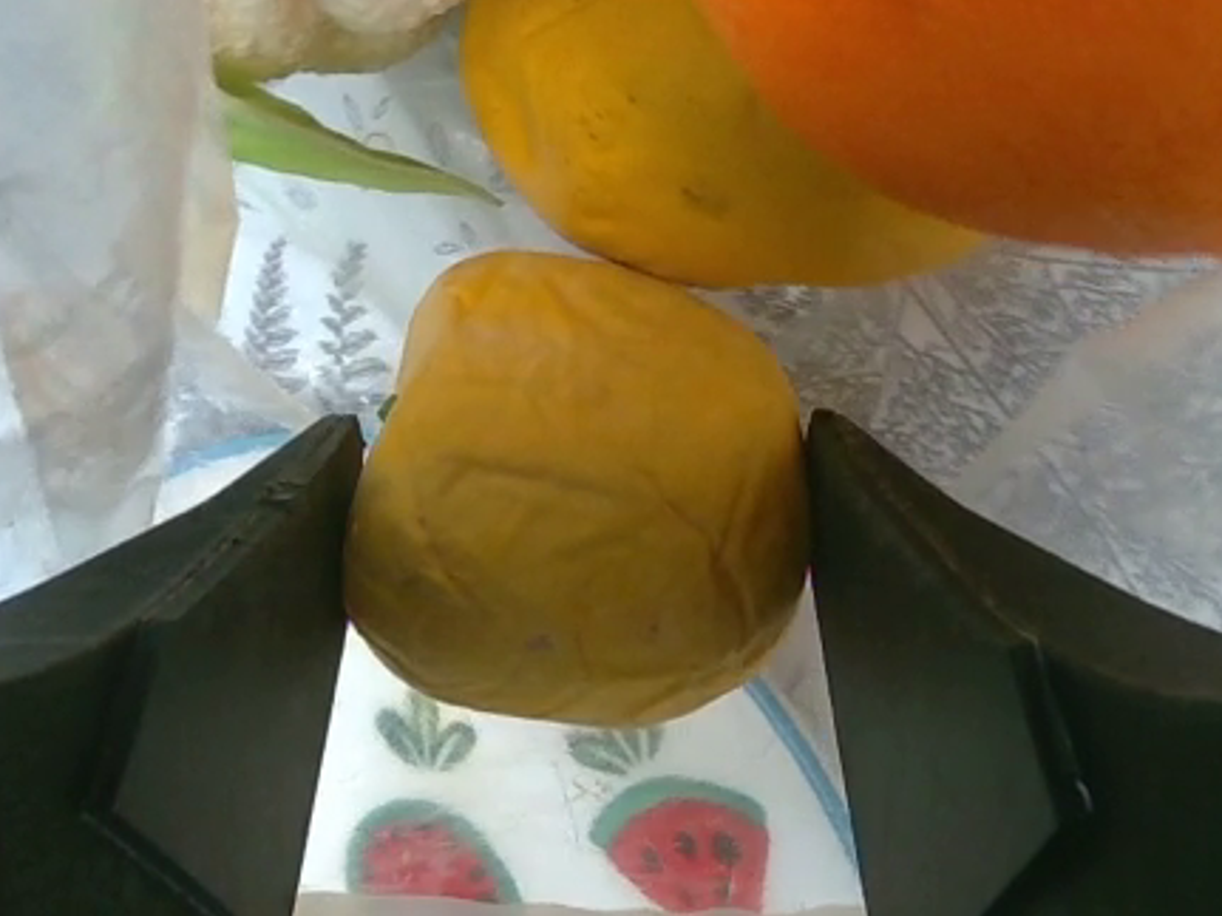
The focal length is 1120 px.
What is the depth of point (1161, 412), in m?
0.17
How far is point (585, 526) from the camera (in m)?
0.12
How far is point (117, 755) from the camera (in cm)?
7.3
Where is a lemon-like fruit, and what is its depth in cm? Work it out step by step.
Location: (579, 543)
Endpoints: (543, 719), (632, 274)
Span in pixels = √((632 − 543)² + (719 − 274)²) = 454 px
Real span ≈ 5.4 cm
Distance = focal length × real span / span in pixels = 1120 × 5.4 / 454 = 13.3 cm
